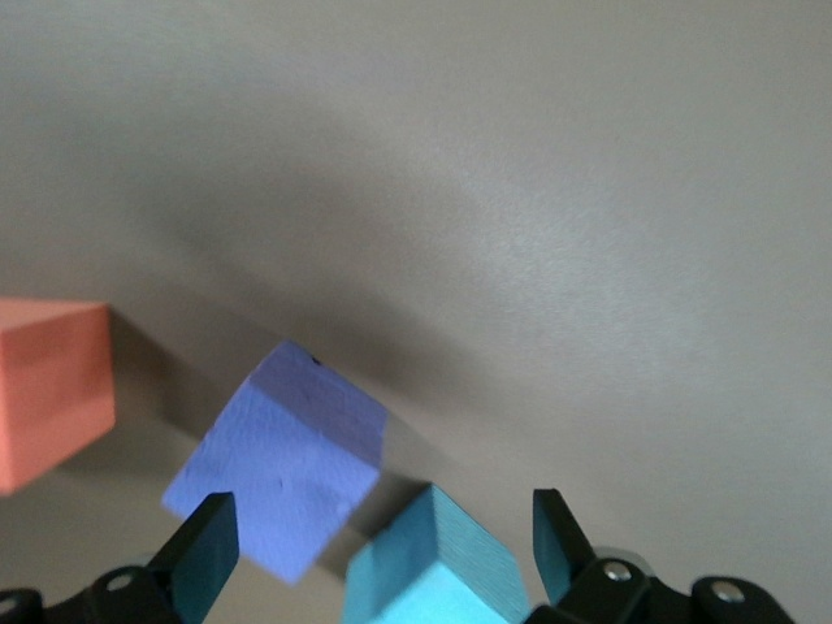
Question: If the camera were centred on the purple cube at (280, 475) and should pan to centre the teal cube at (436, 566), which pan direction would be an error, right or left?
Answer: left

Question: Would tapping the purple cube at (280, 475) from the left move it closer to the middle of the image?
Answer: yes

